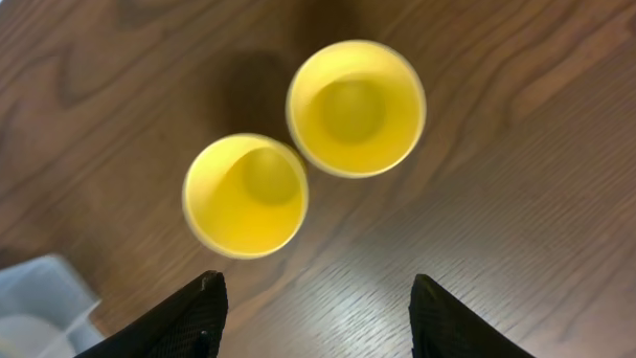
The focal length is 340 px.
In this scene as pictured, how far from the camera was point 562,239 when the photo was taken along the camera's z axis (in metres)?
0.277

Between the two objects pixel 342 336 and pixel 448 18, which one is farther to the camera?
pixel 342 336

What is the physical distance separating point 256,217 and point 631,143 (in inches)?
11.59

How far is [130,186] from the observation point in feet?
0.985

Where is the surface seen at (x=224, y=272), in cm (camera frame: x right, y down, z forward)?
(-8.5, 8.5, 30.7)

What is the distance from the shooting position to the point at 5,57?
11.34 inches

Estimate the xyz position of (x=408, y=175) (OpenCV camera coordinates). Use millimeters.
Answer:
(74, -3, 279)

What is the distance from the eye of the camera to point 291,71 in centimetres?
27.3

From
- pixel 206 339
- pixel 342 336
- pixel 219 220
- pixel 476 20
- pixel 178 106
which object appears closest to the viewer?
pixel 206 339

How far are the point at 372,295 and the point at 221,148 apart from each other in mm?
185

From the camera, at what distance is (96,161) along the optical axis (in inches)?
11.75

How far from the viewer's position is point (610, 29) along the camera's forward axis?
0.248 metres

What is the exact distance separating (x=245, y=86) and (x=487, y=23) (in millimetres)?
194

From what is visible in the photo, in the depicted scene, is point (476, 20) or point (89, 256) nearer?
point (476, 20)

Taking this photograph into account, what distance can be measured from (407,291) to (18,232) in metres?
0.366

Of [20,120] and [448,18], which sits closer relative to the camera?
[448,18]

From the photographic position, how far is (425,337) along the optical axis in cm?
9.2

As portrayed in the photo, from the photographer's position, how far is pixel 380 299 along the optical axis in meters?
0.299

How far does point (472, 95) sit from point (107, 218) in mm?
332

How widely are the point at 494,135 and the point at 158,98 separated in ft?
0.908

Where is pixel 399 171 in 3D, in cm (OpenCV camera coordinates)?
(6.6, -0.6, 27.9)

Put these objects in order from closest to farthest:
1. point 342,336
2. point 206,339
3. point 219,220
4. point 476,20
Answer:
point 206,339 → point 219,220 → point 476,20 → point 342,336

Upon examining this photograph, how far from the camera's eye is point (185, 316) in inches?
3.08
